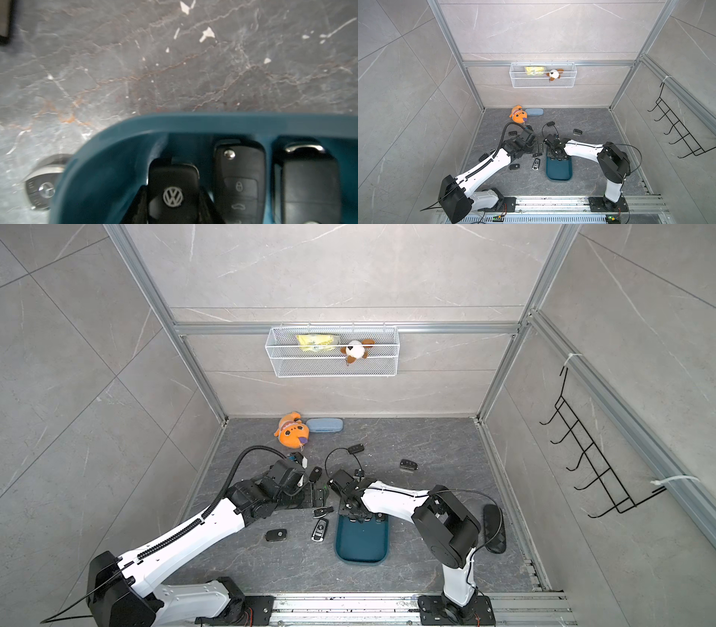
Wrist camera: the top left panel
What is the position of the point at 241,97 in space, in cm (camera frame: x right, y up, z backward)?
(4.6, 1.0, -10.2)

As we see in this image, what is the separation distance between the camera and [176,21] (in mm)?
101

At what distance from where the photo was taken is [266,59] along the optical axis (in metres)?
0.098

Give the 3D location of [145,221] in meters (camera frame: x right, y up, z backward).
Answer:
(-0.019, -0.058, -0.073)

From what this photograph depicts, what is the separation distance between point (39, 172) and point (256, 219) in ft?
0.581

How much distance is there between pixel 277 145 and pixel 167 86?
9.1 cm

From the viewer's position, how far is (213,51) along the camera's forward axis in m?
0.101

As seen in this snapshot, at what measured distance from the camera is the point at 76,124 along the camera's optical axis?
118 millimetres

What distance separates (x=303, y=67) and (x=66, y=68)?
184 mm

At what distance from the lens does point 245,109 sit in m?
0.102

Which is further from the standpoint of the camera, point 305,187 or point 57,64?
point 57,64

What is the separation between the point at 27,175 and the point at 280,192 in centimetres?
22.3

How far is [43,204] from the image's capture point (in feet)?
0.367

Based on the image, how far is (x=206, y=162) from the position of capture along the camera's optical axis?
0.105m

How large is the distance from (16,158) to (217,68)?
0.208m

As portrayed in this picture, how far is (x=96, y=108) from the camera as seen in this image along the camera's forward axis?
4.50 inches

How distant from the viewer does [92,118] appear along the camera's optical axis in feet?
0.379

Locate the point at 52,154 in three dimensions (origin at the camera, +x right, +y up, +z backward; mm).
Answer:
(-122, -38, -123)

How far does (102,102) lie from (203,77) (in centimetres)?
8.6

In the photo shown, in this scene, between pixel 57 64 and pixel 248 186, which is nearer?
pixel 248 186

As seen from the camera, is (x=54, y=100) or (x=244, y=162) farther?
(x=54, y=100)
